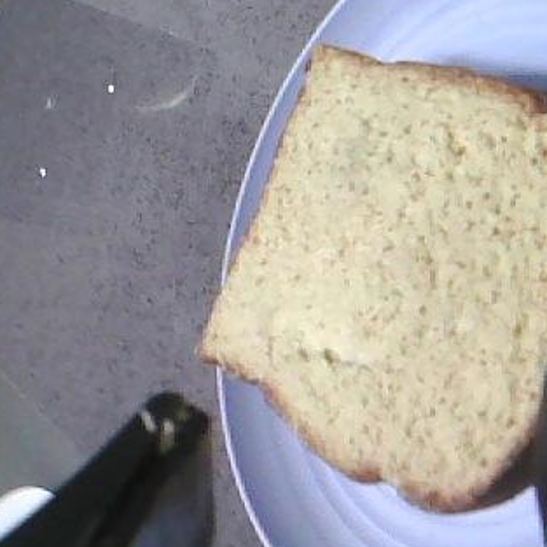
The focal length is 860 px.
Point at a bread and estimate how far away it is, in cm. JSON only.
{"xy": [425, 287], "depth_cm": 22.3}
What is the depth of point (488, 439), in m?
0.196
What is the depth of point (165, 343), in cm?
44.6
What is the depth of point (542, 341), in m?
0.193
